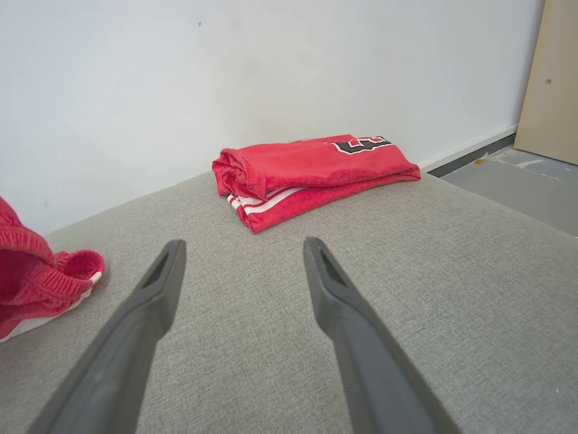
<question>In this image, which is closer: the surface at [362, 114] or the surface at [177, 61]?</question>
<answer>surface at [177, 61]</answer>
<question>Is the surface at [439, 67] more than 30cm from where the picture was taken? Return a boolean.</question>
<answer>true</answer>
<question>Does the surface at [404, 147] appear closer to the camera than the surface at [404, 43] in this picture? Return a boolean.</question>
<answer>false</answer>
<question>Along the viewing direction, how far away is the surface at [224, 339]? Give it in cm. A rough figure will do. Just the number.</question>
<answer>19</answer>
<question>Can you tell how far the surface at [496, 263] is from the camera? Give it in cm. A rough figure will do. Just the number.</question>
<answer>22</answer>
